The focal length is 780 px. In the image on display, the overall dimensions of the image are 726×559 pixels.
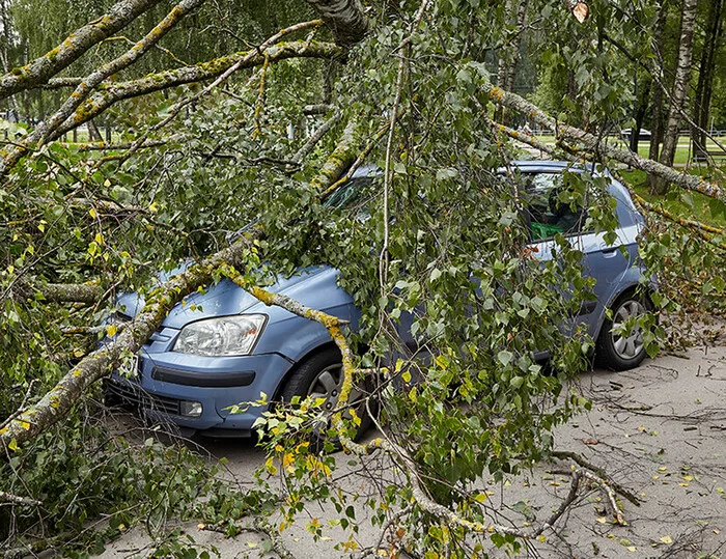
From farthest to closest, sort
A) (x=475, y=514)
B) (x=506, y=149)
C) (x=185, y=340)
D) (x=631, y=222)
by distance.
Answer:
1. (x=631, y=222)
2. (x=185, y=340)
3. (x=506, y=149)
4. (x=475, y=514)

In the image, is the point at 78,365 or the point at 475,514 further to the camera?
the point at 78,365

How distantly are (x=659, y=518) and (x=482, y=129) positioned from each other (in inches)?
81.7

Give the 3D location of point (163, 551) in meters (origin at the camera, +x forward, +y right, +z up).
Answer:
(3.10, -0.80, -1.09)

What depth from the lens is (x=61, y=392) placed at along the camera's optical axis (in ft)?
9.77

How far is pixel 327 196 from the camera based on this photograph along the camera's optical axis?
4754mm

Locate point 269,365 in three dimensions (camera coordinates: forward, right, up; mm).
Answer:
(4355, -527, -484)

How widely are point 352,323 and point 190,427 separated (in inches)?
43.9

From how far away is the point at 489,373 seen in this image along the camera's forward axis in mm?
2787

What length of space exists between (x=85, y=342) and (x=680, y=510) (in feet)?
10.3

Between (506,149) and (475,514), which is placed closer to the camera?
(475,514)

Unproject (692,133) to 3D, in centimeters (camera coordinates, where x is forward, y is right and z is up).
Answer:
(280, 119, 53)

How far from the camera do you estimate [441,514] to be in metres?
2.14

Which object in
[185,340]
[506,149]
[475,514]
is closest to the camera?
[475,514]

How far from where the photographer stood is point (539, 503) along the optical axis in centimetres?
389

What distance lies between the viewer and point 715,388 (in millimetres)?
5598

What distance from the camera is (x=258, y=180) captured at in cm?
402

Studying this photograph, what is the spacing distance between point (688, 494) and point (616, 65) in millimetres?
2498

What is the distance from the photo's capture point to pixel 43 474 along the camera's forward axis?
351 centimetres

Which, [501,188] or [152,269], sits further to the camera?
[152,269]

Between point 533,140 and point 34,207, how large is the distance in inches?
93.3

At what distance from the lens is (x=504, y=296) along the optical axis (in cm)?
272

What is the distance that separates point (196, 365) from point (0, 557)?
139 centimetres
